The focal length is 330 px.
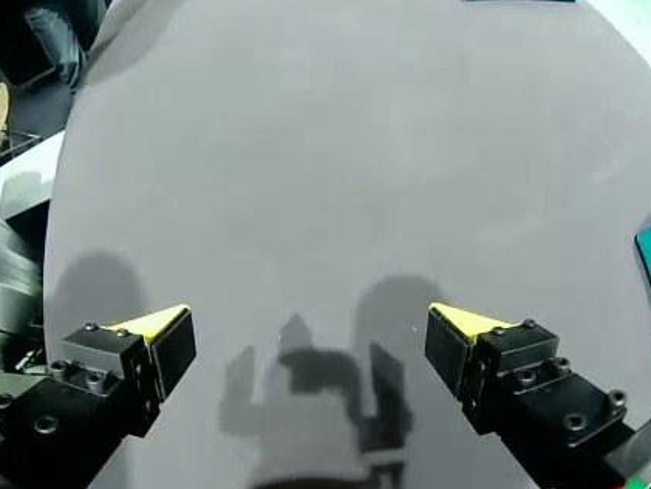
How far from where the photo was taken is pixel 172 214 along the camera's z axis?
0.277m

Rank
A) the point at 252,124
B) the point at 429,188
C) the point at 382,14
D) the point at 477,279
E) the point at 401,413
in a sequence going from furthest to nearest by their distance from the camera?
the point at 382,14
the point at 252,124
the point at 429,188
the point at 477,279
the point at 401,413

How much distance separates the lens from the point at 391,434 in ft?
0.685

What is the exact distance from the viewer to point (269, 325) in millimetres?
242

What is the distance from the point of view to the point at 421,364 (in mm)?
224

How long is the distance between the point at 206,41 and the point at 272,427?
1.472 feet

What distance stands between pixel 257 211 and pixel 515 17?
460 mm

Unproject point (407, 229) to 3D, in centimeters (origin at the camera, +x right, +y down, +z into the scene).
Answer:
(6.6, -1.1, 25.8)

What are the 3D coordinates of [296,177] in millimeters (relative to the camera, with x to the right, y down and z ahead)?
(-25, -58, 280)

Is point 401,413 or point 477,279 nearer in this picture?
point 401,413

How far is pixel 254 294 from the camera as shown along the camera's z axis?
25.0 centimetres

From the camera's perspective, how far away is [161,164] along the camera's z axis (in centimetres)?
29.6

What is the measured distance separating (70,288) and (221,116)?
0.244 meters

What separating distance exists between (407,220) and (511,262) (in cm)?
9.7

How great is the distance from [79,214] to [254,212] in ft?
0.683

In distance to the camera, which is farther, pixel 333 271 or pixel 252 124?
pixel 252 124

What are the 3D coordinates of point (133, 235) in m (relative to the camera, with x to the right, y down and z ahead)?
(-0.180, -0.003, 0.273)

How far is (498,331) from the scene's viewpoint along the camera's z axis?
0.280ft

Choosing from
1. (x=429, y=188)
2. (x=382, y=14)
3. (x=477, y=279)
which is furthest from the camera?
(x=382, y=14)

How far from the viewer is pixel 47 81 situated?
1.591 meters

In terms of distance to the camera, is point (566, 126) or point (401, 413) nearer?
point (401, 413)

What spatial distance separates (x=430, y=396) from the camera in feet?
0.707

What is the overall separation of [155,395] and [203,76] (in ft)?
1.186
